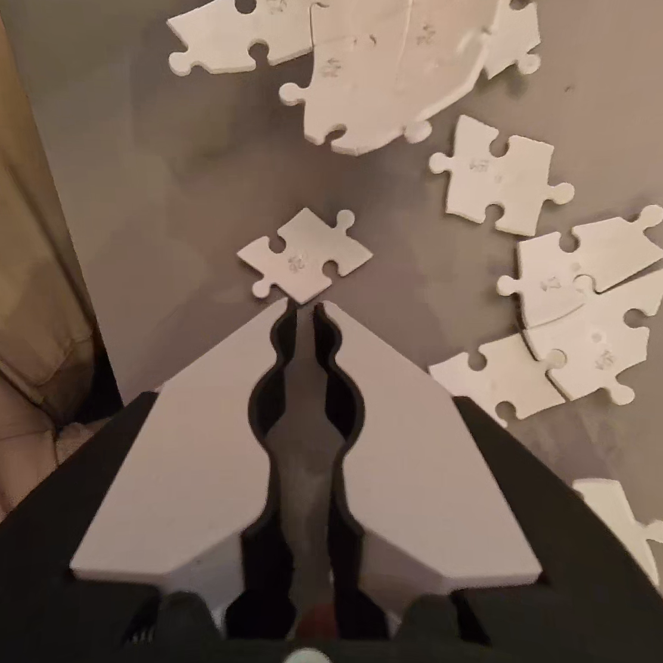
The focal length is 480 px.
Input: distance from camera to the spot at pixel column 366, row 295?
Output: About 154 mm.
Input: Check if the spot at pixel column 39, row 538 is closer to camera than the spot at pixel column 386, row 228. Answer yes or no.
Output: Yes.
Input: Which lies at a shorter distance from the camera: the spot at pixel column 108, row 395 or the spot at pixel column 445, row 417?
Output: The spot at pixel column 445, row 417.
